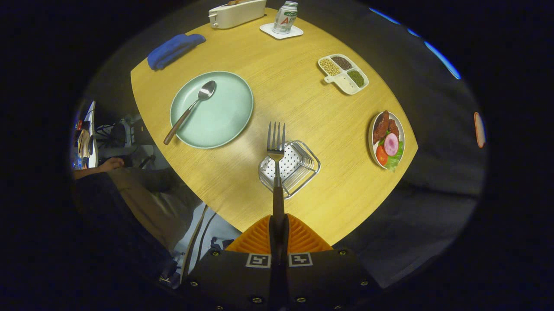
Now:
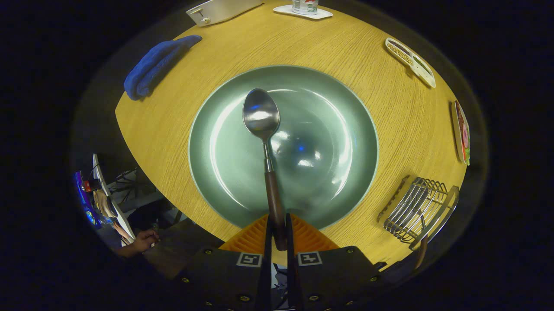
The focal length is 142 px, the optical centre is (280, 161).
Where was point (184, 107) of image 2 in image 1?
[178, 82]
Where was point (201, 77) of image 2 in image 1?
[192, 69]
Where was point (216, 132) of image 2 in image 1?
[187, 97]
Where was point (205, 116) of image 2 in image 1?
[186, 89]
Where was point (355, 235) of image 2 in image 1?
[238, 172]
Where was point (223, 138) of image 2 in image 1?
[189, 100]
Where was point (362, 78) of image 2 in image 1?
[271, 82]
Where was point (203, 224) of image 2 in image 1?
[159, 146]
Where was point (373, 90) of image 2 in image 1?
[274, 88]
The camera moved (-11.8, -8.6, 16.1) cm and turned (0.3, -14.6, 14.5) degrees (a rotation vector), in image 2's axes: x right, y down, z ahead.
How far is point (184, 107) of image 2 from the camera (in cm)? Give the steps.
In image 1: (178, 82)
Lens distortion: too large to triangulate
Depth ≈ 16.2 cm
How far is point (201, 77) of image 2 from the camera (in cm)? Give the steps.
In image 1: (192, 69)
Lens distortion: too large to triangulate
Depth ≈ 15.6 cm
